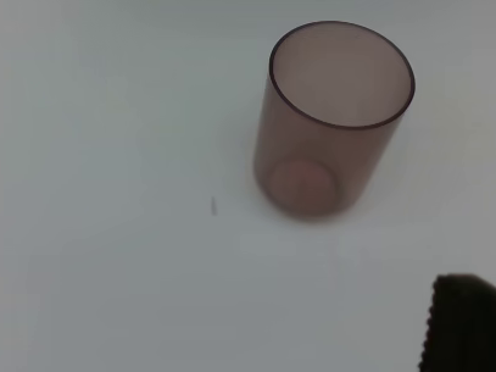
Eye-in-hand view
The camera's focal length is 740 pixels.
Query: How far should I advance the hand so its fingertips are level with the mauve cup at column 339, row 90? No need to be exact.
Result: 0.27 m.
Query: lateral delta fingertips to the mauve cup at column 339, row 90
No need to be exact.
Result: 0.09 m right.
